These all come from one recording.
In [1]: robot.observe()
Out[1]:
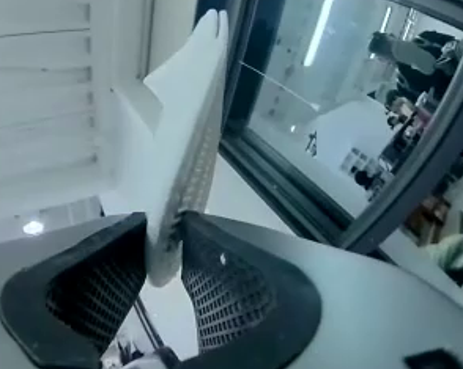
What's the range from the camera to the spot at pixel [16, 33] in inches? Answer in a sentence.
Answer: From where the picture was taken, the spot at pixel [16, 33] is about 34.5 inches away.
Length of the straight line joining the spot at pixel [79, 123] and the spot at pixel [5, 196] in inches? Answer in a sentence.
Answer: The spot at pixel [5, 196] lies at a distance from the spot at pixel [79, 123] of about 40.0 inches.
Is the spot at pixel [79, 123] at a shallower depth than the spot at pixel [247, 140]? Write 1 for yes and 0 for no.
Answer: 0
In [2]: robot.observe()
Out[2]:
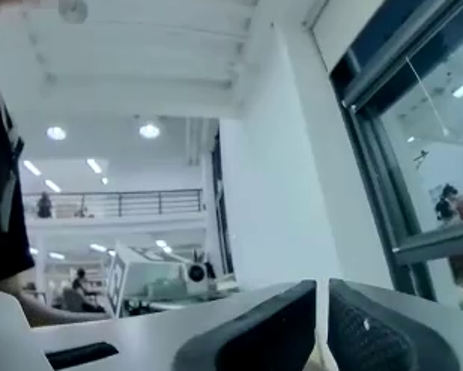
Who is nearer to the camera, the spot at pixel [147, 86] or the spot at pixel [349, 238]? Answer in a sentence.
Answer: Depth-wise, of the spot at pixel [147, 86] and the spot at pixel [349, 238], the nearer is the spot at pixel [349, 238].
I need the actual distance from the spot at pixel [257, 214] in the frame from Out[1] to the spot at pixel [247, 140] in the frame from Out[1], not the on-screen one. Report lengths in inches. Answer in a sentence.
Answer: Between the spot at pixel [257, 214] in the frame from Out[1] and the spot at pixel [247, 140] in the frame from Out[1], the distance is 15.0 inches.
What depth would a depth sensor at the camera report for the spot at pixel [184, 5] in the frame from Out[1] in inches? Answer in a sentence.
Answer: Measured from the camera, the spot at pixel [184, 5] in the frame from Out[1] is 34.8 inches away.
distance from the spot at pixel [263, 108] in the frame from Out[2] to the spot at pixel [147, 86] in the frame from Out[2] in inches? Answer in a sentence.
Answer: In the real scene, the spot at pixel [263, 108] in the frame from Out[2] and the spot at pixel [147, 86] in the frame from Out[2] are separated by 51.9 inches, point to point.
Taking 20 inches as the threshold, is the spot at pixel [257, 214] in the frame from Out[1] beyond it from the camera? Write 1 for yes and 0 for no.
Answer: 1
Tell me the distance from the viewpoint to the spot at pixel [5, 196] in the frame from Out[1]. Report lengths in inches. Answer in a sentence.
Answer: In camera coordinates, the spot at pixel [5, 196] in the frame from Out[1] has a depth of 63.0 inches.
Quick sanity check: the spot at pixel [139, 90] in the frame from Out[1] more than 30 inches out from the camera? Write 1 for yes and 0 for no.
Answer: 1
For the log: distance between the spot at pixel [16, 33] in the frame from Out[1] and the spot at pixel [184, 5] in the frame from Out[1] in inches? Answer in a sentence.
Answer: Going straight from the spot at pixel [16, 33] in the frame from Out[1] to the spot at pixel [184, 5] in the frame from Out[1] covers 45.8 inches.
